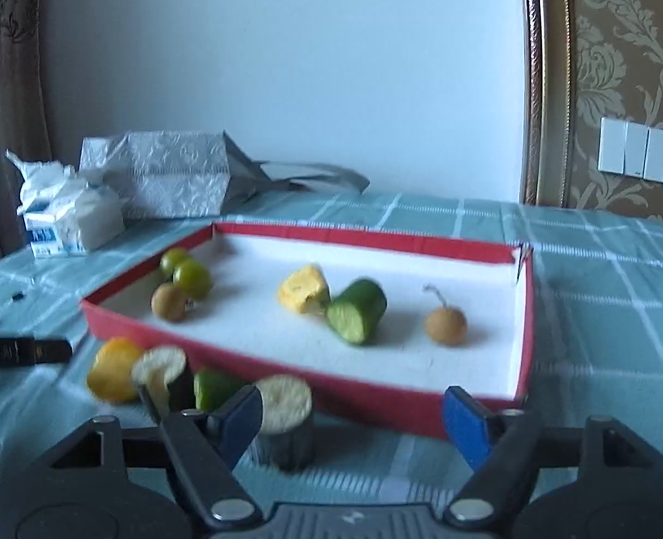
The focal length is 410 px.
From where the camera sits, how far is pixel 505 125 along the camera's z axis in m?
0.64

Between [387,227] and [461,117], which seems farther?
[461,117]

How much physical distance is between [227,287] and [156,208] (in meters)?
0.28

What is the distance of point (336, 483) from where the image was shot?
0.17m

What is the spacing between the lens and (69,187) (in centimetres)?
46.5

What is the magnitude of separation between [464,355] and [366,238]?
15.7cm

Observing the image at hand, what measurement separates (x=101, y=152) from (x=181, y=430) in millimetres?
620

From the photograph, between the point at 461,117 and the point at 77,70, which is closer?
the point at 461,117

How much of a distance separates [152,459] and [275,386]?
0.368 ft

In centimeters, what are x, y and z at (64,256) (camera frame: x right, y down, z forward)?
(-37.1, -2.4, 47.8)

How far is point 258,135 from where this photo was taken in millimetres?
800

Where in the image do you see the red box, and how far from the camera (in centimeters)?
(526,329), 21.4 centimeters

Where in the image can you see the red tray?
[367,403]

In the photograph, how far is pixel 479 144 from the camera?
667 mm

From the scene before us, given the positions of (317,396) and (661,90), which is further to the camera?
(661,90)

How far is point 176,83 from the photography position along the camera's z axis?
31.84 inches

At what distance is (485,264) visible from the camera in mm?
326

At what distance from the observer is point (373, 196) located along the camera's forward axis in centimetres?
58.8

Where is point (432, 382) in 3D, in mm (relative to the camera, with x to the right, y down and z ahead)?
(58, 65, 224)
